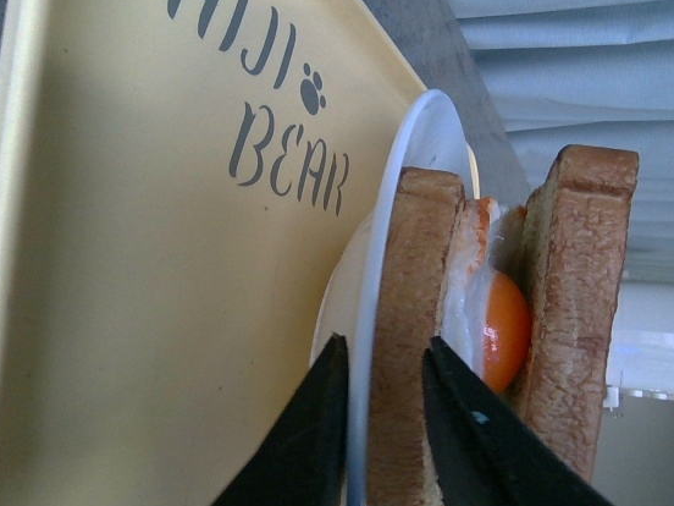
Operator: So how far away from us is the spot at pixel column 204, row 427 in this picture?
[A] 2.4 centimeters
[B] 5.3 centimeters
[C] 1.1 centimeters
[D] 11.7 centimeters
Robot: D
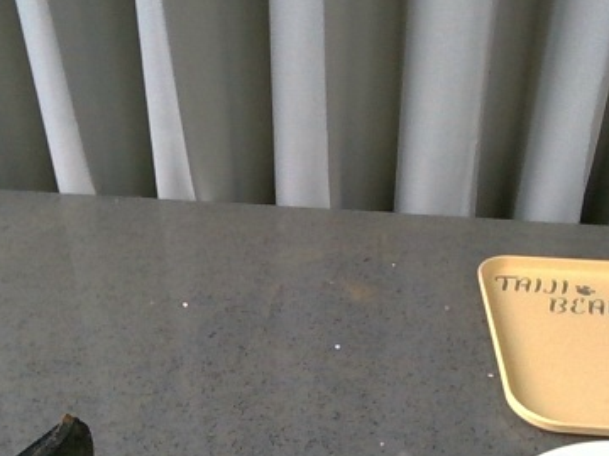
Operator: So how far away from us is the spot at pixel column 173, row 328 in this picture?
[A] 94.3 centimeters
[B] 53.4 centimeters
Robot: B
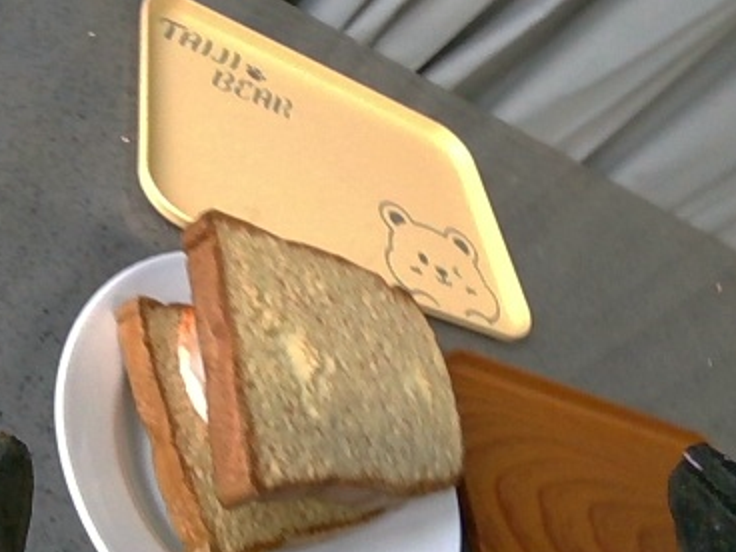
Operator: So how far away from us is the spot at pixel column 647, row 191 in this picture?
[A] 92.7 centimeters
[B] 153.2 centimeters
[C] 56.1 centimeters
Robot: A
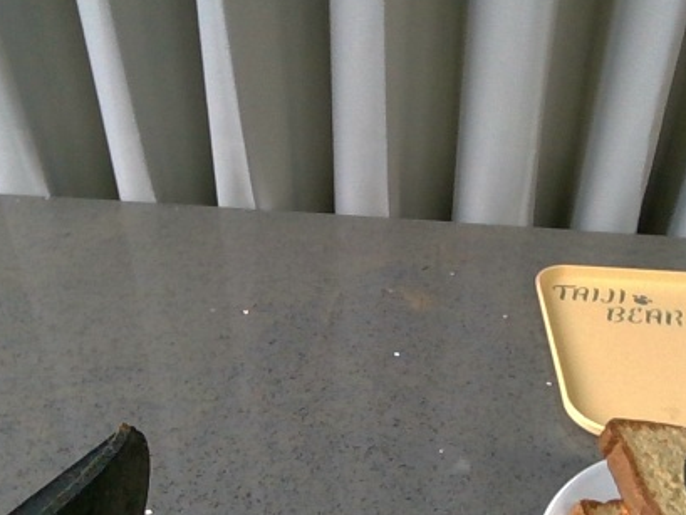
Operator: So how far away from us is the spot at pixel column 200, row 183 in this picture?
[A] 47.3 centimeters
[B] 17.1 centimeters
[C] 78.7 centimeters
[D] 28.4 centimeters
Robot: C
